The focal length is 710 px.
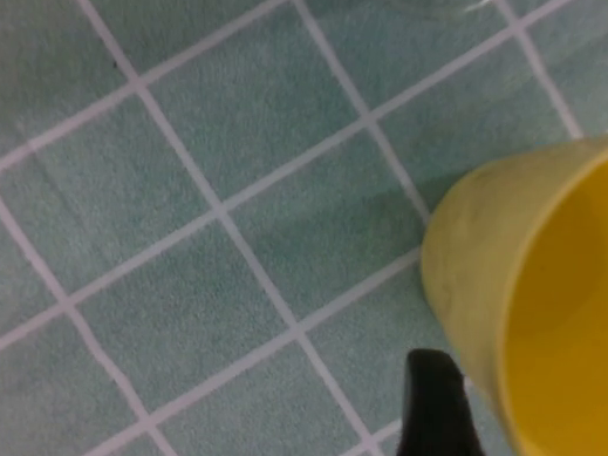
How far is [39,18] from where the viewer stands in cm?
21.6

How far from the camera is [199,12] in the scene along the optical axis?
0.724 feet

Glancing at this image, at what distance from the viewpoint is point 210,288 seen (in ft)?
0.731

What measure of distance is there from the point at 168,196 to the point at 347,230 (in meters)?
0.057

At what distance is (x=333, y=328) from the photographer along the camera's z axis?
22.7cm

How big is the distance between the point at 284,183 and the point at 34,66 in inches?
3.25

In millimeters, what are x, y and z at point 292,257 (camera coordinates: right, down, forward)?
(-4, 9, 225)

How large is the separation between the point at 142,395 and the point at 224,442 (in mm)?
30

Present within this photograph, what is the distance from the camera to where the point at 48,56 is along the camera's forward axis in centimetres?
21.7

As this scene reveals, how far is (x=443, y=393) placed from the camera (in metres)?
0.097

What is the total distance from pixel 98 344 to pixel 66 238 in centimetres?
3.4

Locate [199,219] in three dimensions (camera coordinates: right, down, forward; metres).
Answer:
(-0.032, -0.003, 0.222)

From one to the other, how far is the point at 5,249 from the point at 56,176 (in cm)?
2.7

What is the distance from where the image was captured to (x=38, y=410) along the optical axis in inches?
8.63

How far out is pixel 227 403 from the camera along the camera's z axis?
0.224 m

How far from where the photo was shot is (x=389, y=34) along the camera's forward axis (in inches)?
8.89

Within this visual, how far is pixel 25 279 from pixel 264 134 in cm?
8.5

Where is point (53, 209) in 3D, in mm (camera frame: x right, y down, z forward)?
(-76, -6, 218)
